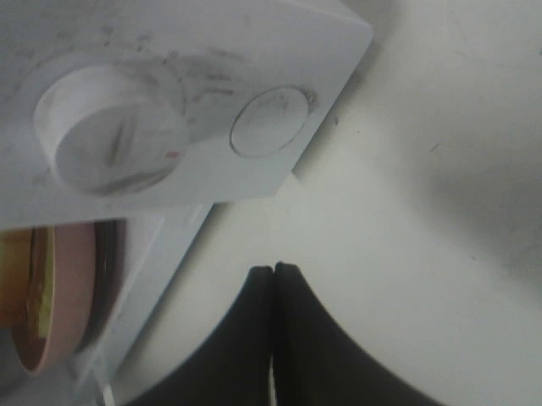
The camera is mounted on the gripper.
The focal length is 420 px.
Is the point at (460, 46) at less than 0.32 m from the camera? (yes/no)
yes
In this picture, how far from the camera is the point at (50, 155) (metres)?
about 0.11 m
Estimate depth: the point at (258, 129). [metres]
about 0.16 m
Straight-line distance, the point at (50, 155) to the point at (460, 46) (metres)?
about 0.14 m
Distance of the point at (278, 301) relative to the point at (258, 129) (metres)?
about 0.08 m
